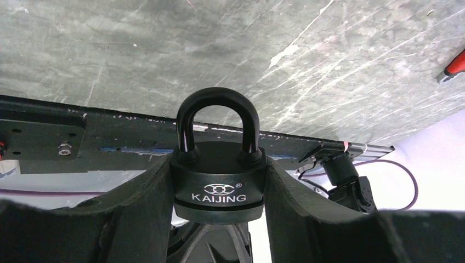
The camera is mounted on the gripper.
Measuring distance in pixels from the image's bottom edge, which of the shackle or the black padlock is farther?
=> The shackle.
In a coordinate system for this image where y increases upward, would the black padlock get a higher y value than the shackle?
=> No.
